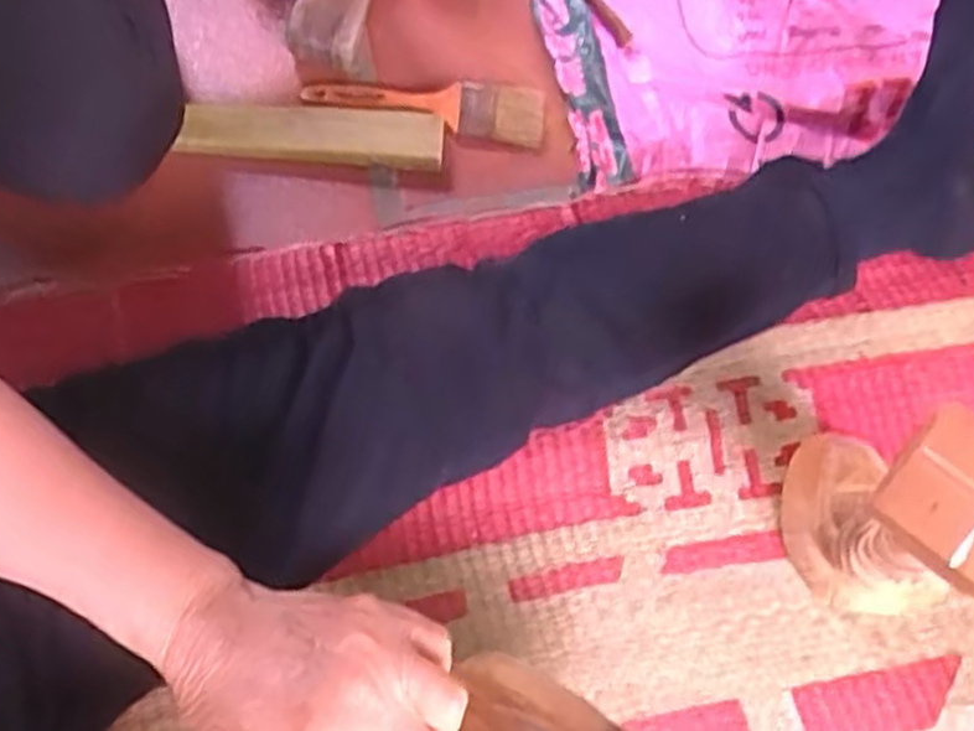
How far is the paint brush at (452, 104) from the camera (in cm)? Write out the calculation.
Edges: (302, 88), (544, 138)
Physical span across the view ≈ 18.8 cm
Span in pixels = sqrt((544 - 302)^2 + (138 - 88)^2) = 247 px
Focal length ≈ 920 px
Distance from the camera = focal length * physical span / span in pixels = 920 * 18.8 / 247 = 70.0 cm
